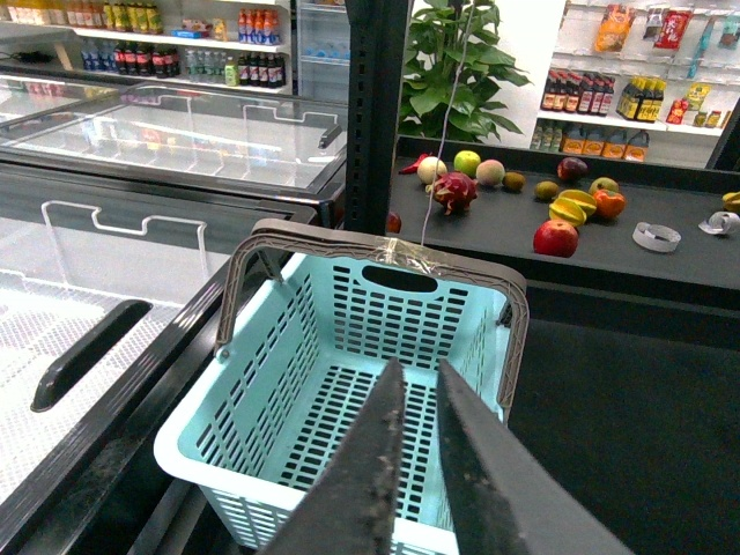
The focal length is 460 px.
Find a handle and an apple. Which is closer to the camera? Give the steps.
Handle: pixel (86, 353), depth ≈ 48.7 cm
Apple: pixel (556, 237), depth ≈ 103.3 cm
Comparison: 48.7 < 103.3
Closer to the camera: handle
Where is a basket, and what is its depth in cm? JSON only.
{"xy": [355, 301], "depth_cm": 69.5}
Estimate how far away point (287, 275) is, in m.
0.590
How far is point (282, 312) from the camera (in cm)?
57.7
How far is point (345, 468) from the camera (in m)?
0.068
